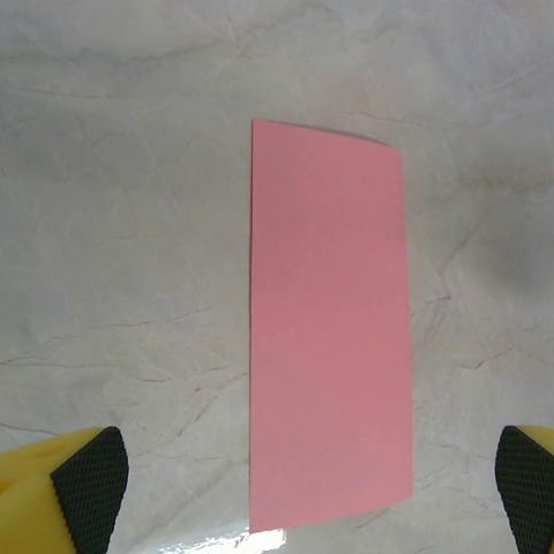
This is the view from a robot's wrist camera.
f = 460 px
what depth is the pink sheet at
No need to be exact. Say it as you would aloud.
Twenty-three centimetres.
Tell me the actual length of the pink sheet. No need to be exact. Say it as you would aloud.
Twenty centimetres.
